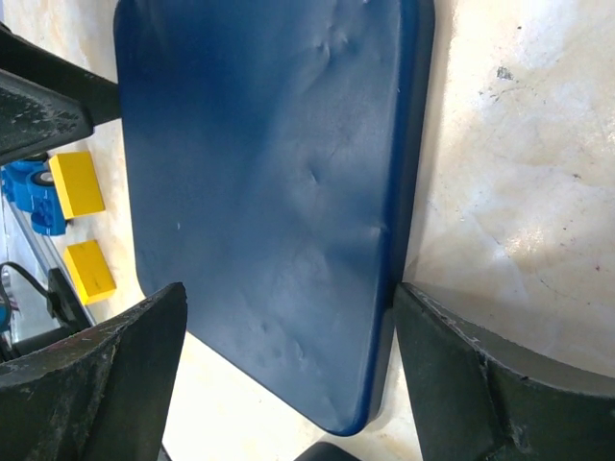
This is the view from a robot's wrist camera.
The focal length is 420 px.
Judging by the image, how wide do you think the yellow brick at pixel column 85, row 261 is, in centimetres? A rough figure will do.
approximately 3 cm

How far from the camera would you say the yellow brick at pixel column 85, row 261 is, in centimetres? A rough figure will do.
approximately 36 cm

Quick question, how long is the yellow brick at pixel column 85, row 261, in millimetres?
approximately 54 mm

